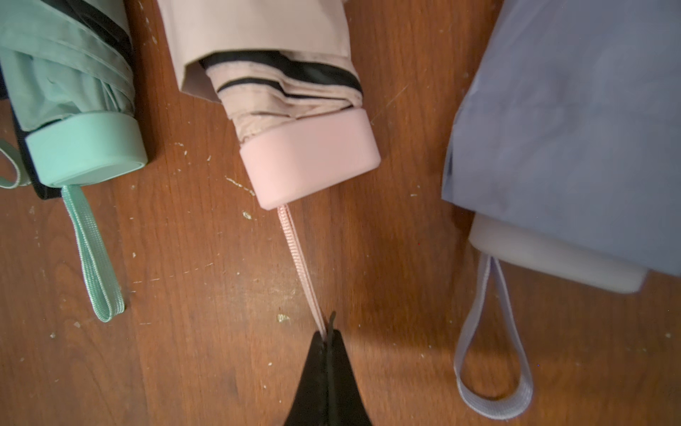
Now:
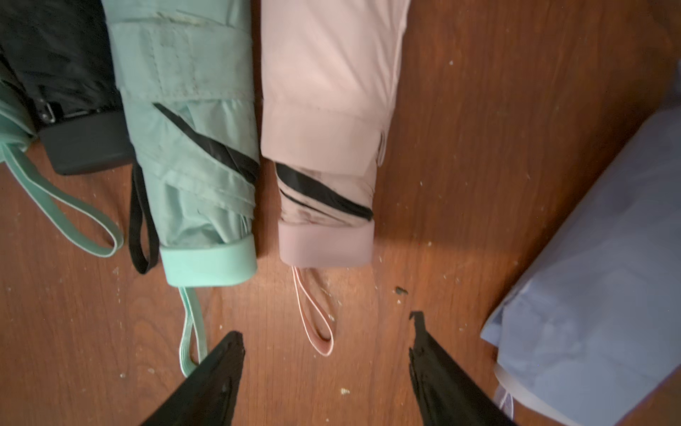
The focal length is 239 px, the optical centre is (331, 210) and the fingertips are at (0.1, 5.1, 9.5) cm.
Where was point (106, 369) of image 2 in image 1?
[37, 331]
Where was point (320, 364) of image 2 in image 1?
[247, 283]
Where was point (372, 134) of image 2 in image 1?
out of view
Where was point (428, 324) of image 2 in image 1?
[367, 197]
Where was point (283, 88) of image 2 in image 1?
out of view
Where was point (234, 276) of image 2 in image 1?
[105, 151]
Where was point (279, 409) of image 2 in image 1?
[212, 355]
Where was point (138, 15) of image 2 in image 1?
out of view
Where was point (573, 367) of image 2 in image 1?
[557, 145]
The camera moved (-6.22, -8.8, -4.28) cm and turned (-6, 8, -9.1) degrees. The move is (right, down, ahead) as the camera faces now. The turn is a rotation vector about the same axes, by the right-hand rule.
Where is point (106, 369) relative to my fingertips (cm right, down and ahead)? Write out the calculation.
Match in image 1: (37, 331)
Lens distortion: small
Corrected for the turn = (37, 331) rotated by (6, -8, 9.1) degrees = (-67, 266)
Parallax in x = -67 - 106 = -173 px
Pixels from centre = -67 - 331 = -398 px
Depth = (focal length * move right - pixels from centre * move ahead) / parallax = (239 * (-6.22) - (-398) * (-4.28)) / (-173) = (-1486.58 - 1703.44) / (-173) = -3190.02 / (-173) = 18.4 cm
Right of the camera ≈ -17.4 cm
Down from the camera ≈ 11.5 cm
Offset = (right, down, depth) - fingertips = (-17.4, 11.5, 18.4) - (0.1, 5.1, 9.5) = (-17.5, 6.4, 8.9) cm
Would the fingertips close on that exact spot? no
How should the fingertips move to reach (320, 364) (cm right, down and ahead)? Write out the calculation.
Match in image 1: (247, 283)
Lens distortion: small
Corrected for the turn = (247, 283) rotated by (6, -8, 9.1) degrees = (201, 243)
Parallax in y = 243 - 364 = -121 px
Pixels from centre = 243 - 210 = 33 px
Depth = (focal length * move down - pixels from centre * move ahead) / parallax = (239 * (-8.8) - 33 * (-4.28)) / (-121) = (-2103.2 - (-141.24)) / (-121) = -1961.96 / (-121) = 16.2 cm
Right of the camera ≈ -0.8 cm
Down from the camera ≈ 9.7 cm
Offset = (right, down, depth) - fingertips = (-0.8, 9.7, 16.2) - (0.1, 5.1, 9.5) = (-0.9, 4.6, 6.7) cm
Would the fingertips close on that exact spot? no
